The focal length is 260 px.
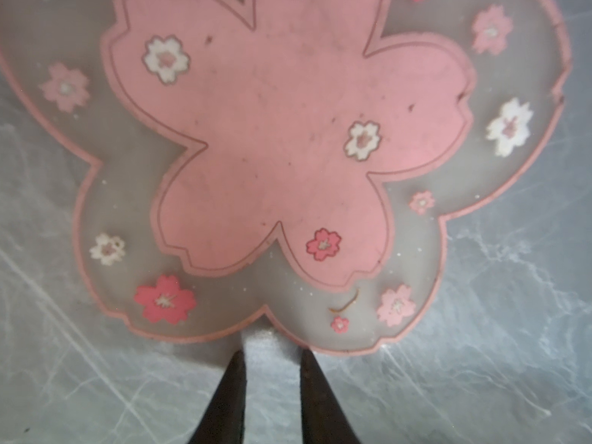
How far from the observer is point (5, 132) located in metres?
0.062

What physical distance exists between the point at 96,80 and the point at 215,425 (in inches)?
3.43

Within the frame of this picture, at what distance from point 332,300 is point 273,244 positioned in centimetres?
3.0

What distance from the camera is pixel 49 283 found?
0.075 m

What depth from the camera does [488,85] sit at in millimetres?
81

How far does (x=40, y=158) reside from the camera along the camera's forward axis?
0.213 feet

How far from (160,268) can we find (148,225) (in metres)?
0.014

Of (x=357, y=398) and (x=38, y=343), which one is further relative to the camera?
(x=357, y=398)

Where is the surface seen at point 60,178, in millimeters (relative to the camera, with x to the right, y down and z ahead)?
(-67, -12, 67)

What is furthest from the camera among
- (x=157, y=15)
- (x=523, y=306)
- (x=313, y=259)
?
(x=523, y=306)

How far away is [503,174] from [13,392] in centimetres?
18.5

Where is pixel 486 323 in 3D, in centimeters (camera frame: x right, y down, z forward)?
(7.5, 3.8, 10.9)

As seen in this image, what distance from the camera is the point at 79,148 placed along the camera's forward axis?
0.066m

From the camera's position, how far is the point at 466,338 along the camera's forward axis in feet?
0.361

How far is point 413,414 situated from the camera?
11.8 centimetres

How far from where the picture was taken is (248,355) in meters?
0.094

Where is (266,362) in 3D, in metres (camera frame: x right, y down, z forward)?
(-0.012, 0.050, 0.097)

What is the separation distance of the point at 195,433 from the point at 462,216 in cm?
9.9

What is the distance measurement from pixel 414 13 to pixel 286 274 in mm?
79

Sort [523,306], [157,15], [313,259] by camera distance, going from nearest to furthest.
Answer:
[157,15] → [313,259] → [523,306]

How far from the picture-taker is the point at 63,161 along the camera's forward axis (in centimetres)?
6.6

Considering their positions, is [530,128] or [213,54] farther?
[530,128]
